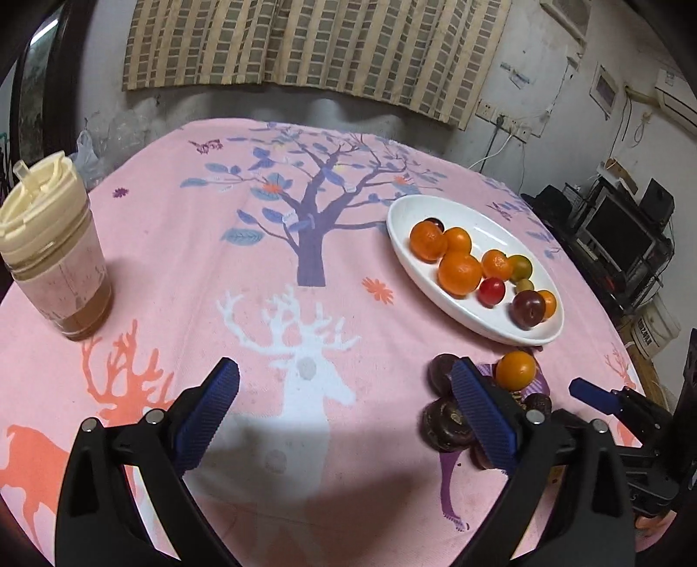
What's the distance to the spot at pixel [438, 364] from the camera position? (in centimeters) Approx. 17.6 cm.
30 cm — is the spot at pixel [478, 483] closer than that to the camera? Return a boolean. True
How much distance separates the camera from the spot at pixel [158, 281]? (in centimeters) Approx. 18.2 cm.
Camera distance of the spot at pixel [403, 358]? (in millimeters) Approx. 194 mm.
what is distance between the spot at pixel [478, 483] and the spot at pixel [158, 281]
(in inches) Approx. 11.4 in.
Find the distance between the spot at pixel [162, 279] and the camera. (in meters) Approx. 0.185 m.
